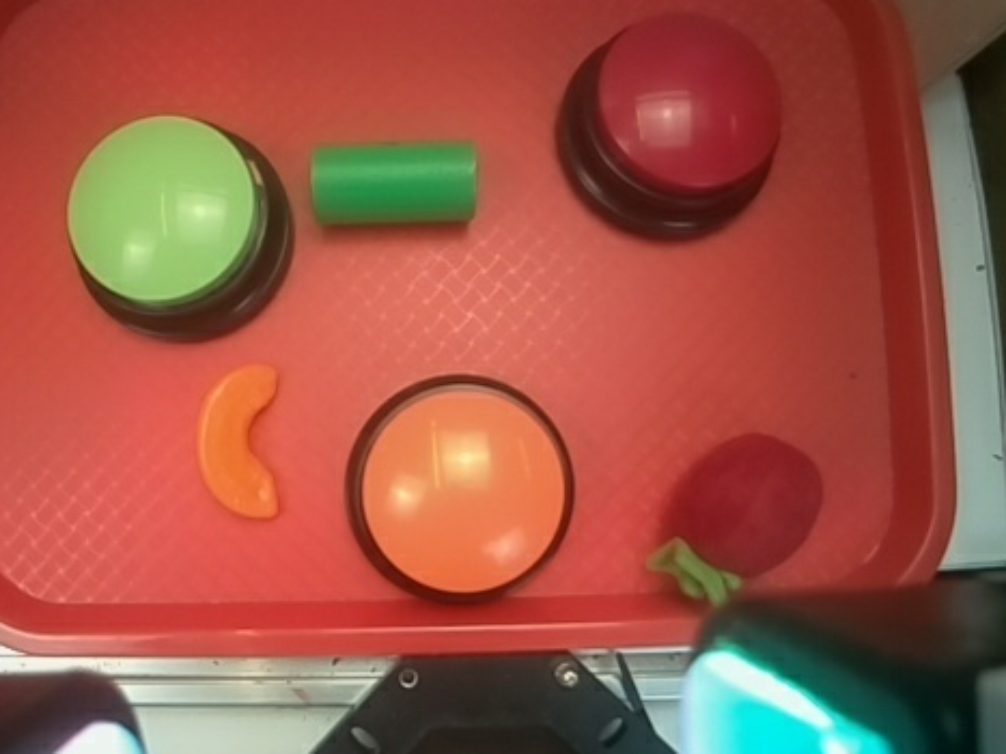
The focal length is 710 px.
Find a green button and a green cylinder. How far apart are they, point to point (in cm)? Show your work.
Green button: pixel (166, 192), depth: about 25.6 cm
Green cylinder: pixel (406, 182), depth: about 27.2 cm
Difference in the image plane: about 8.8 cm
Depth difference = 27.2 - 25.6 = 1.6 cm
Straight-line distance = sqrt(difference in the image plane^2 + depth difference^2) = sqrt(8.8^2 + 1.6^2) = 8.9 cm
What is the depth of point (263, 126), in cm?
29.4
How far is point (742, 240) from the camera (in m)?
0.296
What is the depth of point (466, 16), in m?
0.298
